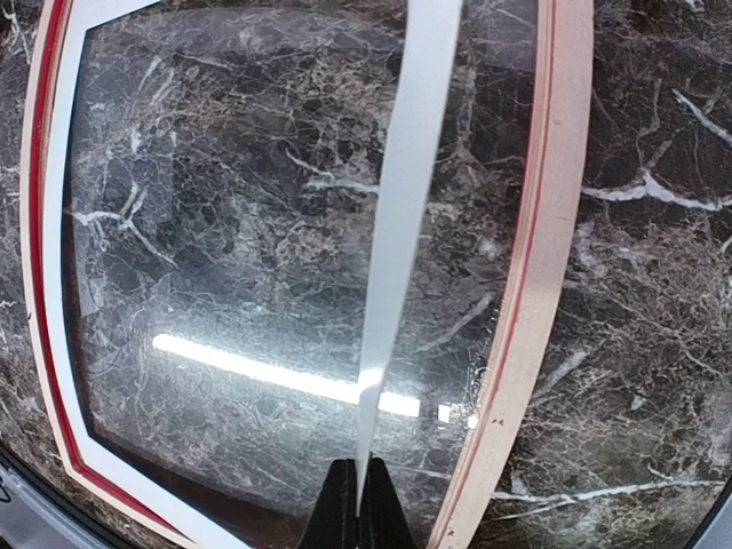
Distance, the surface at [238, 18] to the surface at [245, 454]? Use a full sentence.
The direct distance between the surface at [238, 18] and the surface at [245, 454] works out to 246mm.
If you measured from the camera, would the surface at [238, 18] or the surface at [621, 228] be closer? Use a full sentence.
Between the surface at [621, 228] and the surface at [238, 18], the nearer to the camera turns out to be the surface at [621, 228].
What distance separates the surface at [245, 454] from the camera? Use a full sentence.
The surface at [245, 454] is at a depth of 218mm.
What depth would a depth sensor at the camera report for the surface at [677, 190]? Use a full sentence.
The distance from the camera to the surface at [677, 190] is 130mm.
